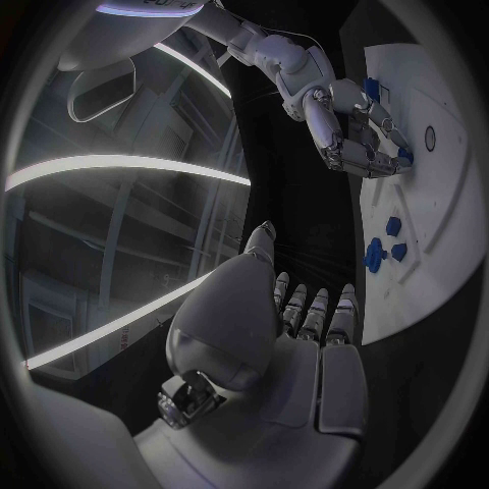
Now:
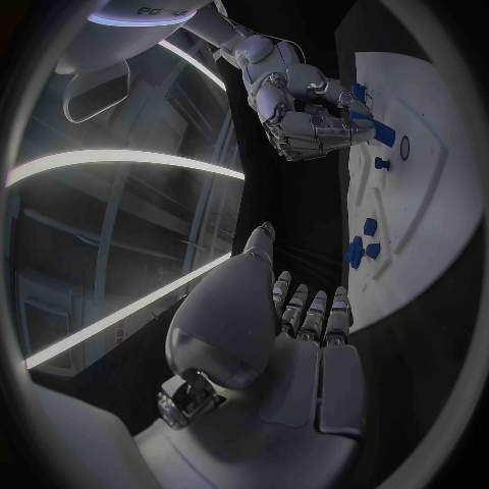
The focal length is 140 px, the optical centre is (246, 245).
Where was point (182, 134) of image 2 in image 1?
[188, 141]
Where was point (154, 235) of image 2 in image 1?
[160, 241]
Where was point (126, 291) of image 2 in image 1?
[132, 297]
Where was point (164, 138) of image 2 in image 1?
[170, 144]
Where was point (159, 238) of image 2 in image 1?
[165, 245]
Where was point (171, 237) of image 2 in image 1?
[177, 244]
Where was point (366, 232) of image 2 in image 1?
[389, 233]
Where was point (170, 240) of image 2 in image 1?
[176, 247]
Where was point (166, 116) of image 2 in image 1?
[171, 123]
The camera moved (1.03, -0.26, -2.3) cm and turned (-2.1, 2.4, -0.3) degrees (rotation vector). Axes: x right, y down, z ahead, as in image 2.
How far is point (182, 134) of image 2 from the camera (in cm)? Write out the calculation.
Same point in image 1: (188, 141)
Lens distortion: too large to triangulate
Depth ≈ 214.1 cm
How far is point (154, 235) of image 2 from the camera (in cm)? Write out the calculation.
Same point in image 1: (160, 241)
Lens distortion: too large to triangulate
Depth ≈ 187.9 cm
